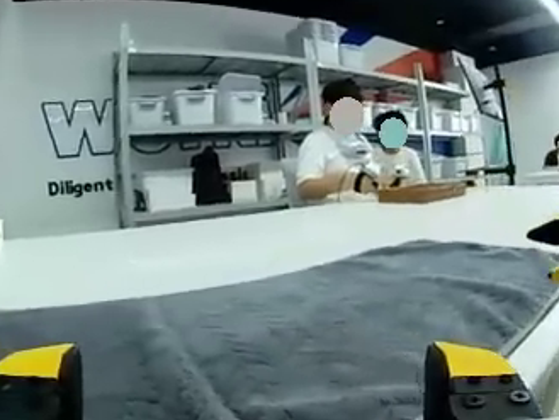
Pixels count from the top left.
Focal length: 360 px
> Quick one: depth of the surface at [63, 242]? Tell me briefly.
It's roughly 2.9 feet from the lens.
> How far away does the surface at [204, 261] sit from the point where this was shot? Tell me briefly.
That's 2.1 feet.
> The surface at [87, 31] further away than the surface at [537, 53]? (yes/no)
no
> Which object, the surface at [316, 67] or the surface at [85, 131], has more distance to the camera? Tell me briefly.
That would be the surface at [316, 67].
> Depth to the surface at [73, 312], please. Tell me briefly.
Close to 1.2 feet.
